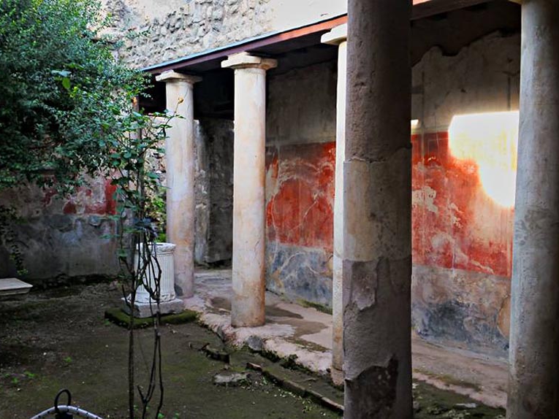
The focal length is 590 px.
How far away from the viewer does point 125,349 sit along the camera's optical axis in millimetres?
6873

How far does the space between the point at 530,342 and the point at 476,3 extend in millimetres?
2970

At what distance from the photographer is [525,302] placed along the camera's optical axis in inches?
144

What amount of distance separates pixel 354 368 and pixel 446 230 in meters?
4.28

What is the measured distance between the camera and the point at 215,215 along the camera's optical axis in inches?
510

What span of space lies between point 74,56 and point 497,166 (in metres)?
5.16

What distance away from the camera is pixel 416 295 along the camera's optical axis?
685cm

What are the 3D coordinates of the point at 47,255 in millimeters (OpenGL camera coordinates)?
(-3964, -792, -10232)

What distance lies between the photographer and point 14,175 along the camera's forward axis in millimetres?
7256

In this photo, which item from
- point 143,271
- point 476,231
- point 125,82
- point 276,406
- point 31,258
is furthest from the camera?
point 31,258

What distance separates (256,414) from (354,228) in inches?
121

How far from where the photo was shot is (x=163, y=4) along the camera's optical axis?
8.23 metres

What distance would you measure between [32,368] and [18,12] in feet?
13.4

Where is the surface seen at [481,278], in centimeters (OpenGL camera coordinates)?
(212, -72, -616)

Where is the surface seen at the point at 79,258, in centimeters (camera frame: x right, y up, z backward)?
(-354, -86, -1058)

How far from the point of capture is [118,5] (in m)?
9.25

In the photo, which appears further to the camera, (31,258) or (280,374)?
(31,258)

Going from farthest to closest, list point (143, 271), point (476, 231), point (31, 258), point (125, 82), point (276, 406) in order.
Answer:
1. point (31, 258)
2. point (125, 82)
3. point (476, 231)
4. point (276, 406)
5. point (143, 271)

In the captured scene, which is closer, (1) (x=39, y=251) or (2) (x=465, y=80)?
(2) (x=465, y=80)

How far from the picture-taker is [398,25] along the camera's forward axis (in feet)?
8.15

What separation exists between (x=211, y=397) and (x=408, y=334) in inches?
131

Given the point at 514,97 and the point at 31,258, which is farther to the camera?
the point at 31,258

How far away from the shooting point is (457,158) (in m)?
6.40
